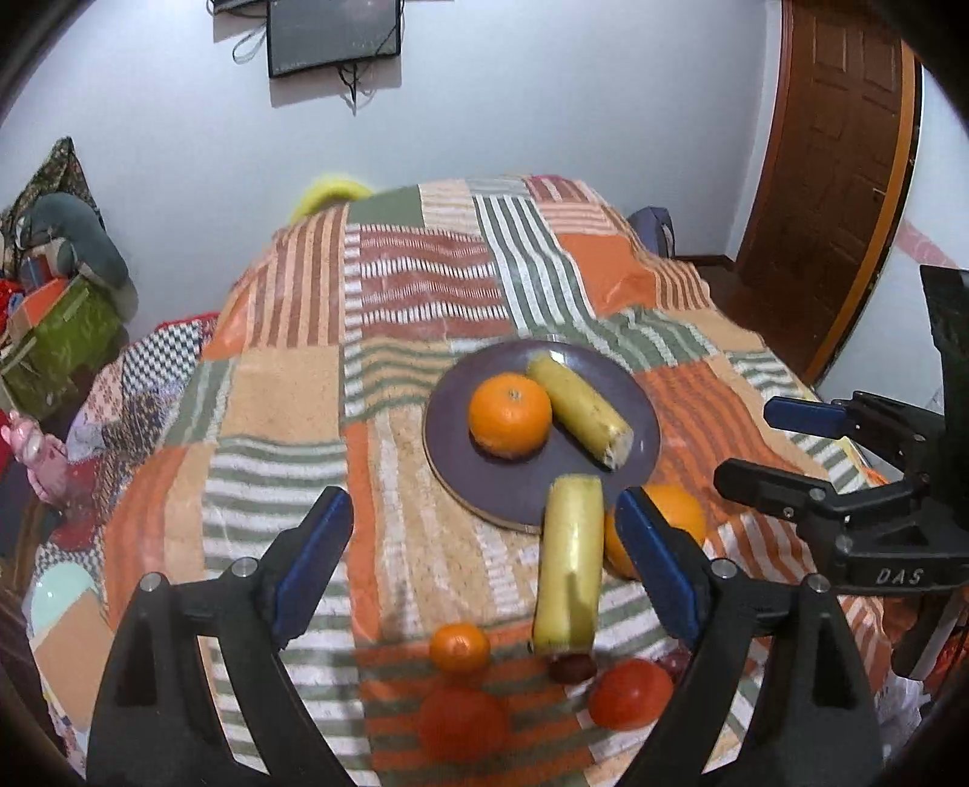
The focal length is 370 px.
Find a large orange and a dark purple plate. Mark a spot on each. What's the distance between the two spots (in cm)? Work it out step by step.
Large orange: pixel (509, 411), depth ≈ 26.4 cm
Dark purple plate: pixel (506, 493), depth ≈ 25.7 cm
Gap in the image plane ≈ 5.8 cm
Depth gap = 26.4 - 25.7 = 0.7 cm
Straight-line distance = √(gap in the image plane² + depth gap²) = √(5.8² + 0.7²) = 5.8 cm
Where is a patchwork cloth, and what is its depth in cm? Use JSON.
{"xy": [314, 378], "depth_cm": 34.5}
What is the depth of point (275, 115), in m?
0.771
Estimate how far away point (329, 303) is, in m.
0.403
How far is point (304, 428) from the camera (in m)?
0.306
